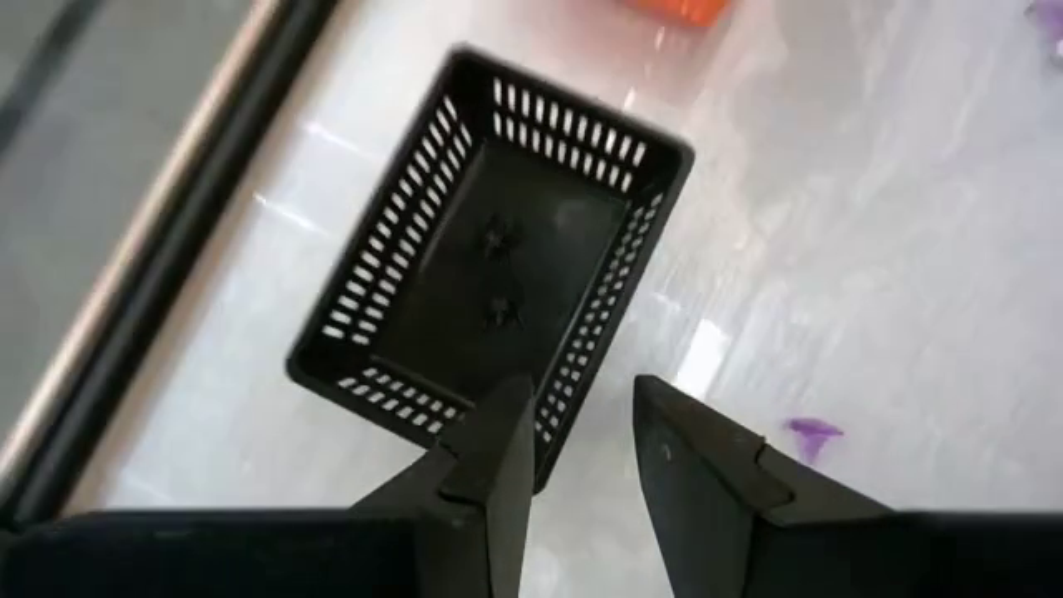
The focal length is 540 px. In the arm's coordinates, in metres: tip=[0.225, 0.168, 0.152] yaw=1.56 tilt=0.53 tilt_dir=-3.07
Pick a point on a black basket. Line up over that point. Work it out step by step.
Black basket: pixel (497, 249)
Where the gripper would land: (576, 400)
Gap right in the picture ~ -0.037 m
Gap up in the picture ~ 0.074 m
Picture right, in the arm's axes = (cos(yaw), sin(yaw)) = (cos(1.56), sin(1.56)) = (0.011, 1.000)
Picture up, in the arm's axes = (-sin(yaw), cos(yaw)) = (-1.000, 0.011)
Move = gap right * picture right + gap up * picture up = -0.037 * (0.011, 1.000) + 0.074 * (-1.000, 0.011) = (-0.074, -0.036) m
Goal = tip + move = (0.225, 0.168) + (-0.074, -0.036) = (0.151, 0.132) m
Distance to move = sqrt((-0.074)**2 + (-0.036)**2) = 0.082 m
Lined up already (within 0.02 m)? 0.082 >= 0.02, so no
